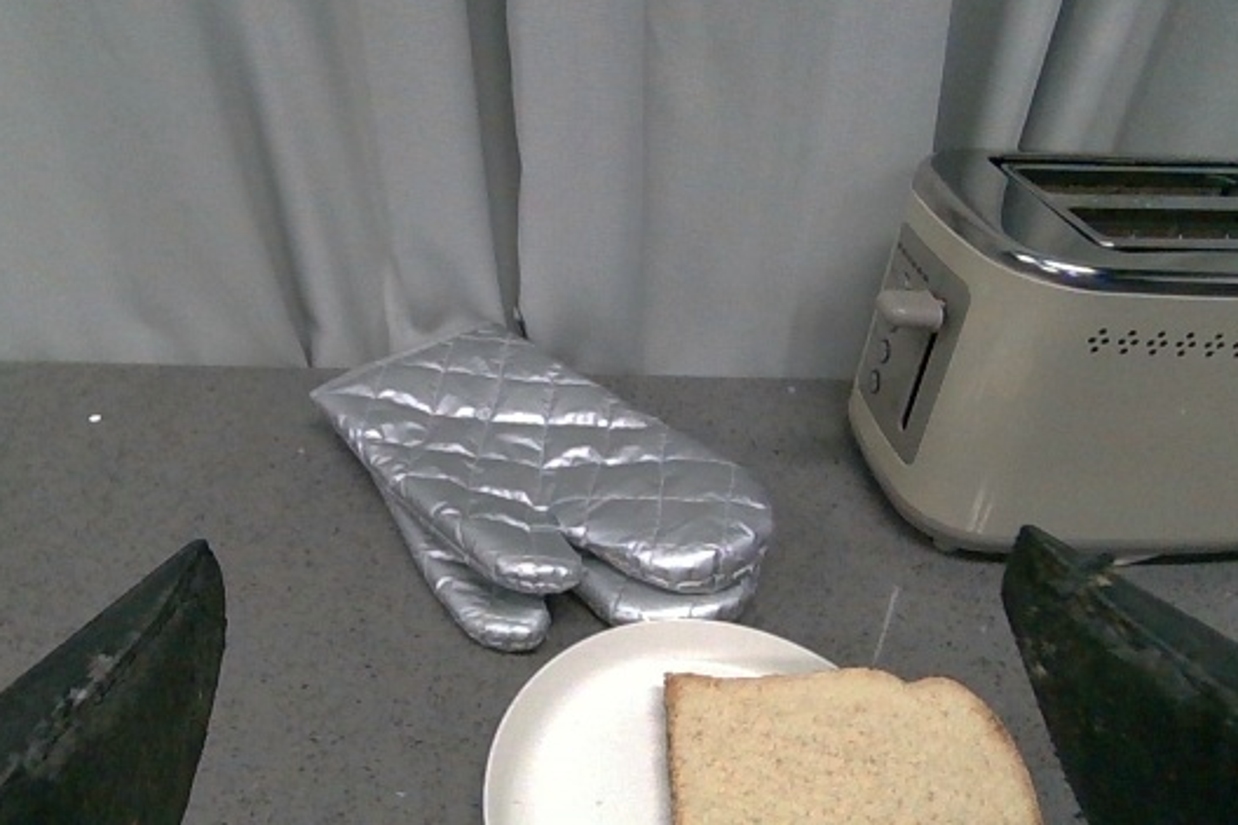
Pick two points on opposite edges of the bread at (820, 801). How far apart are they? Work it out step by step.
True span ≈ 14.1 cm
Edge pixels: (672, 806), (1035, 796)
Span in pixels = √((1035 − 672)² + (806 − 796)²) = 363 px
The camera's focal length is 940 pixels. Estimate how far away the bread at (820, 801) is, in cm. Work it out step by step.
Depth = focal length × true span / span in pixels = 940 × 14.1 / 363 = 36.5 cm
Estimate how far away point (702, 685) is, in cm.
41.8
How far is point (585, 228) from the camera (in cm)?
60.3
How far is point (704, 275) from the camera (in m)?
0.635
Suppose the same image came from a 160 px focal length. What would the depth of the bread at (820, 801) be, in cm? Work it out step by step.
Depth = focal length × true span / span in pixels = 160 × 14.1 / 363 = 6.2 cm
